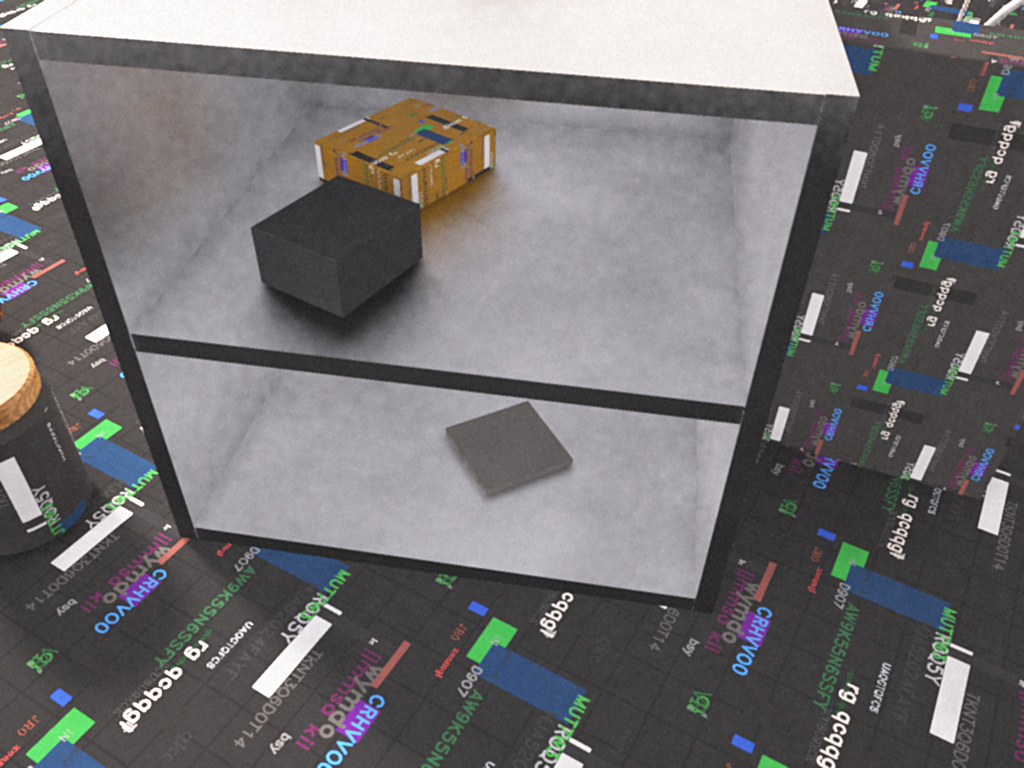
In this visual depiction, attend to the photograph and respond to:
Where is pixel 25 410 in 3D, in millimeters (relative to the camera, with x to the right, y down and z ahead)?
(-267, 15, 489)

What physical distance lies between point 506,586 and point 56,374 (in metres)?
0.380

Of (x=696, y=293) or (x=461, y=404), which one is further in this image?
(x=461, y=404)

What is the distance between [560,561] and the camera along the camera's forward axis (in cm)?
52.1

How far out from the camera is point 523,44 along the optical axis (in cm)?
34.0

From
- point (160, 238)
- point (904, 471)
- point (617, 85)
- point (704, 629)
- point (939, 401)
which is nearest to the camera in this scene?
point (617, 85)

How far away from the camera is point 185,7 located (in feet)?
1.196

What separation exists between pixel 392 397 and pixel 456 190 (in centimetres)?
15.7

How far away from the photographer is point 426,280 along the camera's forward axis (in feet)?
1.569

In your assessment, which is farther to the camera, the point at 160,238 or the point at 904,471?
the point at 904,471

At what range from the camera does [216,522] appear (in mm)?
539

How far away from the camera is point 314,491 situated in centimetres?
55.9

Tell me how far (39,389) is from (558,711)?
13.30 inches

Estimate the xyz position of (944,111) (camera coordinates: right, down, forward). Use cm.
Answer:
(21.6, -13.6, 44.5)

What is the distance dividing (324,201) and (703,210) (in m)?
0.226

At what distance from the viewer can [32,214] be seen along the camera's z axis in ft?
2.710

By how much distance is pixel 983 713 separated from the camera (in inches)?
18.35
